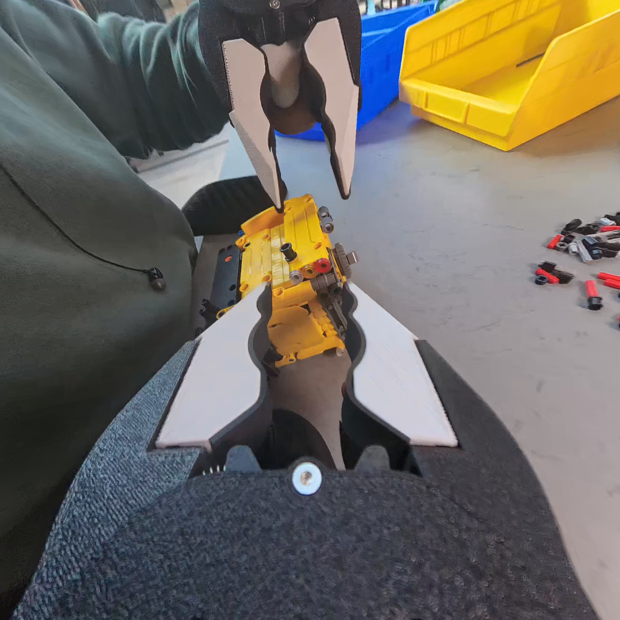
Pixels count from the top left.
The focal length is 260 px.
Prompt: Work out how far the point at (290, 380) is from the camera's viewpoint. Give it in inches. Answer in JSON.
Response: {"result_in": 8.4}

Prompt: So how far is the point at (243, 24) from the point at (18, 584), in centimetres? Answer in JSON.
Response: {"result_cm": 37.8}

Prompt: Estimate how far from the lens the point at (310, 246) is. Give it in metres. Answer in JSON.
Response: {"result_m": 0.152}

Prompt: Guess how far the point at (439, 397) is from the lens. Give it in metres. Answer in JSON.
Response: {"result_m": 0.073}

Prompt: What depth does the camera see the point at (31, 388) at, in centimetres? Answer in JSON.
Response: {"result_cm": 16.0}

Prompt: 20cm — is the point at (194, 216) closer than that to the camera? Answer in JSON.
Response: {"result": false}

